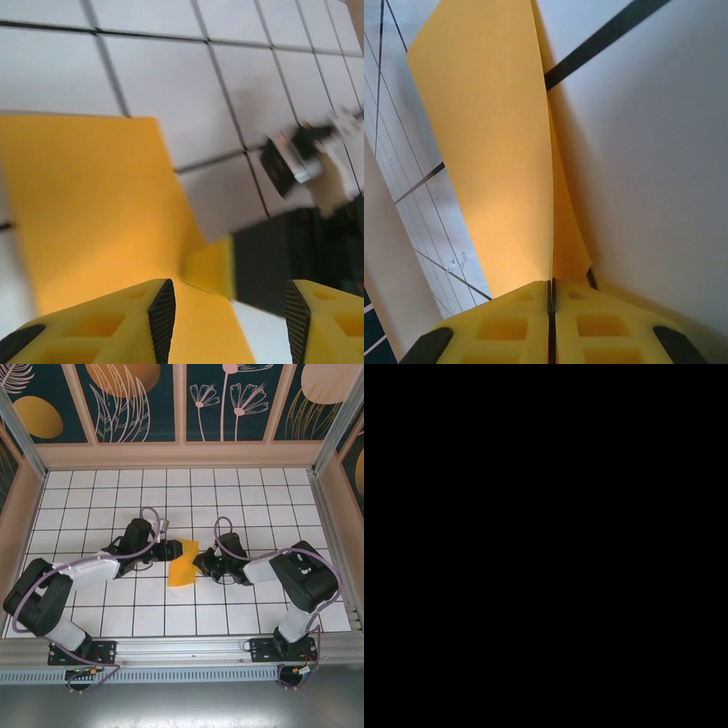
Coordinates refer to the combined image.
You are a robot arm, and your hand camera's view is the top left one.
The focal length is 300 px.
Fingertips: closer than 20 centimetres to the paper seen at (90, 205)?
yes
